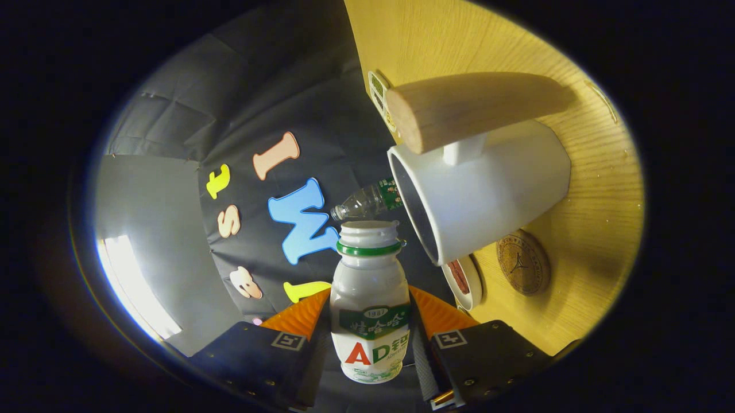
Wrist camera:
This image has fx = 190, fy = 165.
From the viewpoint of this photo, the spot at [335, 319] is 10 centimetres away.
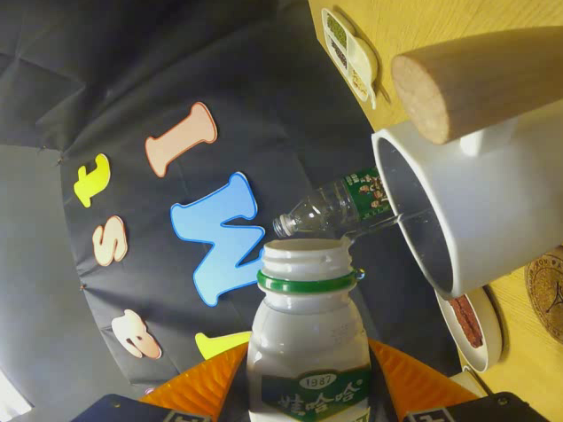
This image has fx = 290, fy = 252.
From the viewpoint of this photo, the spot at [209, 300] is 86 centimetres away.
